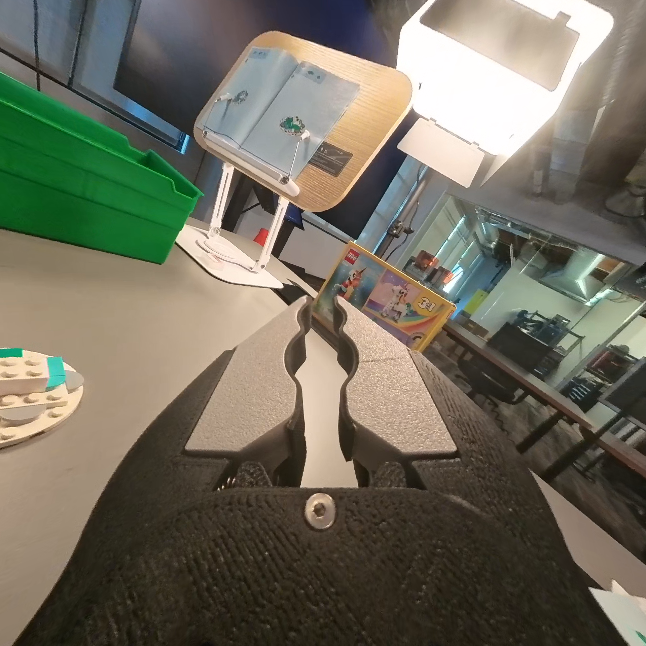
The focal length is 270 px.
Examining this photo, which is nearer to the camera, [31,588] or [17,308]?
[31,588]

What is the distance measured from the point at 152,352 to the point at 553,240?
19.559 ft

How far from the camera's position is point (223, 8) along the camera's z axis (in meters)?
1.021

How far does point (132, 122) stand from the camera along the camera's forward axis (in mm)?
2089

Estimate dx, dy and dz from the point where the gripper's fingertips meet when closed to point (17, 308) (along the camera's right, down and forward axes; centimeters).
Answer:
(-20.2, 0.4, 2.6)

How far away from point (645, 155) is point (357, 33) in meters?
3.034

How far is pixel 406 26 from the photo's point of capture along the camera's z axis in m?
0.342

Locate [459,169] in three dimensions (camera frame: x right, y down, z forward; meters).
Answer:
(0.287, -0.325, 0.572)

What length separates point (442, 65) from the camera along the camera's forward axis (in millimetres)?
362

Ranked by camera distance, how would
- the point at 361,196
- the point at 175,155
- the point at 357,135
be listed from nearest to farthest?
the point at 357,135 < the point at 361,196 < the point at 175,155

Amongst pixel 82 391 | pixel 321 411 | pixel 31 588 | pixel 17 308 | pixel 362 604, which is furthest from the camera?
pixel 321 411

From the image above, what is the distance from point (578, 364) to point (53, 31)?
7.206 meters

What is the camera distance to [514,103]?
350mm

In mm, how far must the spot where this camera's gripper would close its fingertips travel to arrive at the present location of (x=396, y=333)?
266

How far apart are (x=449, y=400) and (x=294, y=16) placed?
68.11 inches

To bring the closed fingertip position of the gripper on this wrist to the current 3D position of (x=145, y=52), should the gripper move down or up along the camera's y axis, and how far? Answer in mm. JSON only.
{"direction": "up", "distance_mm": 954}

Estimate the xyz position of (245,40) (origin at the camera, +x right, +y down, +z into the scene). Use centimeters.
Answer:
(-31.8, -115.8, 111.1)

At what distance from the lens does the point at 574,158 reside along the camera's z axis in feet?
9.398

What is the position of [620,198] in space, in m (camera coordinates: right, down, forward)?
(3.538, -1.484, 3.226)

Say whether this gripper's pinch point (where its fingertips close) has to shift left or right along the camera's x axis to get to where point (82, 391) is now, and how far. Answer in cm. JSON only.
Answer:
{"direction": "left", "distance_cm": 13.4}

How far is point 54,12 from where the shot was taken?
1637 millimetres

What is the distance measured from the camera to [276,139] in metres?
0.424

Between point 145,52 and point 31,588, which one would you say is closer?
point 31,588

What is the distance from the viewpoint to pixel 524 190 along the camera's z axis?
4135 millimetres

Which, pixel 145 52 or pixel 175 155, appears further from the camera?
pixel 175 155

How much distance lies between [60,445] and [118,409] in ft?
0.101

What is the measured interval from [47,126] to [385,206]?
481.2cm
